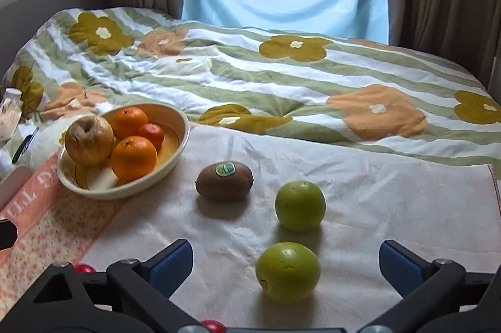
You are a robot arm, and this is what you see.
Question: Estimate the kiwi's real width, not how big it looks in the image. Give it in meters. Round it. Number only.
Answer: 0.05

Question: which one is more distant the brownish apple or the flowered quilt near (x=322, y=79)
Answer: flowered quilt

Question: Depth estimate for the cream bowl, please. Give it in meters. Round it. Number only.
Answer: 0.42

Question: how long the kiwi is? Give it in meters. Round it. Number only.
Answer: 0.07

